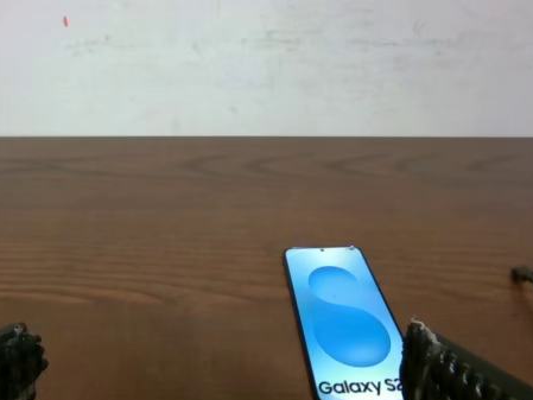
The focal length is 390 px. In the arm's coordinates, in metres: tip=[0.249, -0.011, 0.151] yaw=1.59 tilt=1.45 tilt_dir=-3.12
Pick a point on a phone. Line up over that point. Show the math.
Phone: at (349, 332)
Spot straight below the gripper: below the image
Offset right in the image ≈ 0.093 m
Offset up in the image ≈ 0.131 m
Image right, in the arm's axes = (cos(yaw), sin(yaw)) = (cos(1.59), sin(1.59)) = (-0.019, 1.000)
Image up, in the arm's axes = (-sin(yaw), cos(yaw)) = (-1.000, -0.019)
Move = offset right * image right + offset up * image up = 0.093 * (-0.019, 1.000) + 0.131 * (-1.000, -0.019) = (-0.133, 0.091) m
New position = tip + move = (0.249, -0.011) + (-0.133, 0.091) = (0.116, 0.080) m
Distance to move = sqrt((-0.133)^2 + 0.091^2) = 0.161 m
Lined up before moving (within 0.02 m)? 0.161 >= 0.02, so no
